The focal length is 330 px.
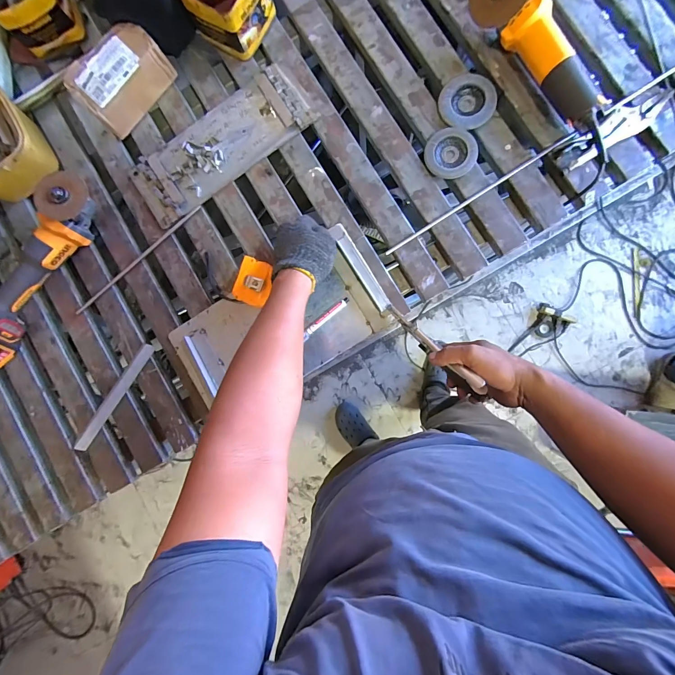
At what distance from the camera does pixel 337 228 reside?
0.593m

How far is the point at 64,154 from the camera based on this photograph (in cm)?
64.3

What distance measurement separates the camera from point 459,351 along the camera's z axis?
18.11 inches

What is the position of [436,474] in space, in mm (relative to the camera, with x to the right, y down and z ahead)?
(102, 141, 343)

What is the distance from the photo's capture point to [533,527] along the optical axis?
28.5 cm

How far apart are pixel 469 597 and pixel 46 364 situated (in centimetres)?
78.3

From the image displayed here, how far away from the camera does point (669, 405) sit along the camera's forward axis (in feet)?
4.042

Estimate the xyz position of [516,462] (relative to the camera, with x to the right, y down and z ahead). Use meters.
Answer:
(0.189, 0.133, 0.353)

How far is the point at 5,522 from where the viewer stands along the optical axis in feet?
2.083

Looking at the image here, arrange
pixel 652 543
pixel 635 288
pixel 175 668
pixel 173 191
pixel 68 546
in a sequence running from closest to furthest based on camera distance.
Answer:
pixel 175 668, pixel 652 543, pixel 173 191, pixel 635 288, pixel 68 546

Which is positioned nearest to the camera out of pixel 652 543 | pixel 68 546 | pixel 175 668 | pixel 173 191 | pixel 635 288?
pixel 175 668

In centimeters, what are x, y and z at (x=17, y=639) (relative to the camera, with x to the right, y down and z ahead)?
(-139.7, 131.8, 145.7)

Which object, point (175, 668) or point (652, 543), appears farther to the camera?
point (652, 543)

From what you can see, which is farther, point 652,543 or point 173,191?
point 173,191

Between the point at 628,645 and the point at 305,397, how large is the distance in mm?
1299

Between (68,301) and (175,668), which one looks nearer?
(175,668)

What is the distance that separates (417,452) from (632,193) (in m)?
1.587

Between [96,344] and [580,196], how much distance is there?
898 millimetres

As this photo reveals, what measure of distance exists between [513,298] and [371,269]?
3.356 feet

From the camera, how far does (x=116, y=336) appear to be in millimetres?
628

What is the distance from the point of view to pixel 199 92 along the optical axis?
0.623m

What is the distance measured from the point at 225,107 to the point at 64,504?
31.83 inches

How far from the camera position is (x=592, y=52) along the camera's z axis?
558 mm
